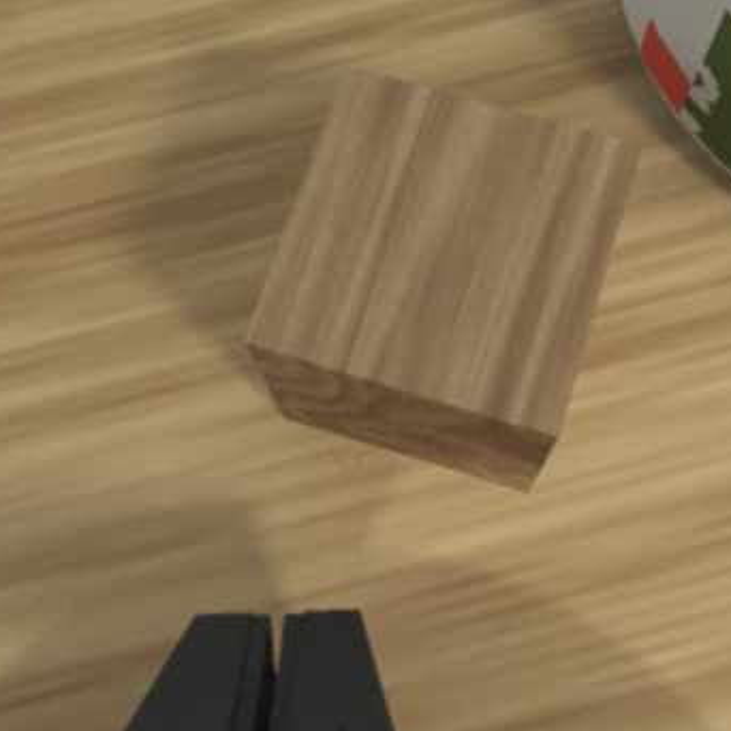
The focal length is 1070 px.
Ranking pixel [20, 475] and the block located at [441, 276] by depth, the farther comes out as pixel [20, 475].
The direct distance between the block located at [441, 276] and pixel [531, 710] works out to 4.2 centimeters.
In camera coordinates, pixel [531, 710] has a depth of 9.6 centimeters.
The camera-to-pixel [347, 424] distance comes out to 9.8 centimeters.
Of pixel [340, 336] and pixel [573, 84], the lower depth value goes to pixel [340, 336].
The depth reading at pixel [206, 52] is 11.7 centimeters.
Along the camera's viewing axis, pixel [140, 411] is 10.6 centimeters out.
